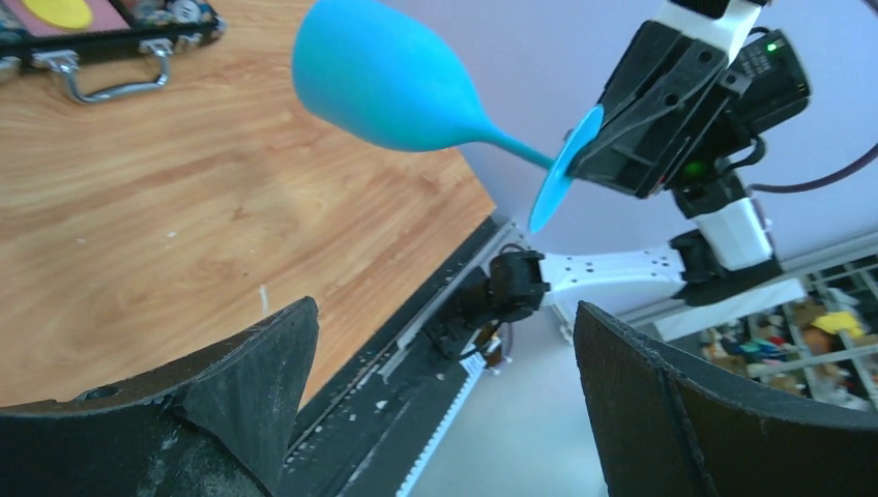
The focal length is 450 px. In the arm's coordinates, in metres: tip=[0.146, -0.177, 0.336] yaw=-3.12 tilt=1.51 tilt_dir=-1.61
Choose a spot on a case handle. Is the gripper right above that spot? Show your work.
Case handle: at (59, 61)
Spot straight below the gripper: (142, 444)
Gap right in the image ≈ -0.172 m
Gap up in the image ≈ 0.278 m
Image right, in the arm's axes = (cos(yaw), sin(yaw)) = (cos(-3.12), sin(-3.12)) = (-1.000, -0.022)
Image up, in the arm's axes = (-sin(yaw), cos(yaw)) = (0.022, -1.000)
Move = gap right × image right + gap up × image up = -0.172 × (-1.000, -0.022) + 0.278 × (0.022, -1.000) = (0.178, -0.274) m
Target = tip + move = (0.146, -0.177) + (0.178, -0.274) = (0.324, -0.451) m
Length of the move = √(0.178² + (-0.274)²) = 0.327 m
Lined up (within 0.02 m)? 0.327 ≥ 0.02, so no
